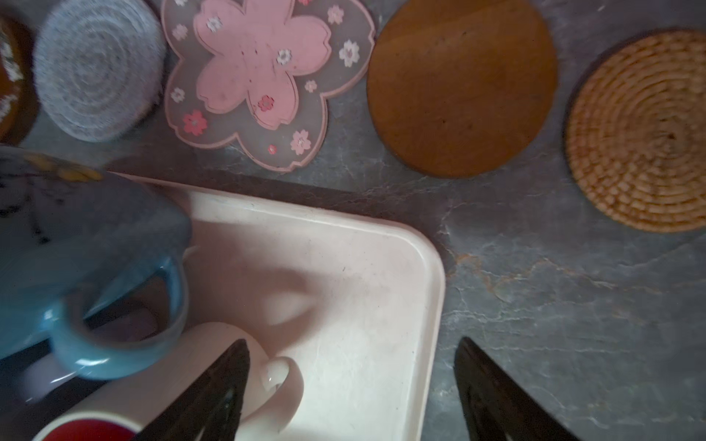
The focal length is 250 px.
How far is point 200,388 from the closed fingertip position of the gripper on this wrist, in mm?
50

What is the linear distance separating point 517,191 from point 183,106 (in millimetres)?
235

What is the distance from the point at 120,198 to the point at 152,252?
32 millimetres

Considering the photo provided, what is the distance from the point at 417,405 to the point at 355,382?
4.2 centimetres

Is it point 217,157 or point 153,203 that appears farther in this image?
point 217,157

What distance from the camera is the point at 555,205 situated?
156mm

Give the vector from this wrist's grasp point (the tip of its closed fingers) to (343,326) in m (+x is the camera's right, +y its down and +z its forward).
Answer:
(-0.004, 0.020, 0.075)

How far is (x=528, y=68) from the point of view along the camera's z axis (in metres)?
0.145

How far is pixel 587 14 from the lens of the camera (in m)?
0.150

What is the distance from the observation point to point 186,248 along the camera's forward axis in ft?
0.593

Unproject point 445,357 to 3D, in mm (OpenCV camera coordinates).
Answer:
(65, 89, 166)

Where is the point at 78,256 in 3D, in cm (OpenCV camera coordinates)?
(-10.8, 1.5, 9.9)

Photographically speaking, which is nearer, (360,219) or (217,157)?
(360,219)

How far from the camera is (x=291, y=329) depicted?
174 mm

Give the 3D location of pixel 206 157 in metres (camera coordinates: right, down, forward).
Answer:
(-0.104, -0.040, 0.181)

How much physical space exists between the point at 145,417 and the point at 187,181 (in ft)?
0.443

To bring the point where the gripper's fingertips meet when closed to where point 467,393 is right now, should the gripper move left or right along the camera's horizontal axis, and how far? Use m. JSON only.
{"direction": "right", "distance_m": 0.041}

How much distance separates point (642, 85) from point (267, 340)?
278mm

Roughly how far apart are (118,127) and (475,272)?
10.61 inches

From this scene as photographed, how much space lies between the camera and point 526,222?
158mm

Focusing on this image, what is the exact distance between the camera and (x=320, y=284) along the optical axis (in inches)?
6.72

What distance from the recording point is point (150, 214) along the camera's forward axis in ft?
0.467

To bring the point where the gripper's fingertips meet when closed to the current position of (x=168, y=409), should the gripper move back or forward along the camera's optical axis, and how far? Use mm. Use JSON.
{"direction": "back", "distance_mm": 31}

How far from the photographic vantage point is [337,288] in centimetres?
17.0
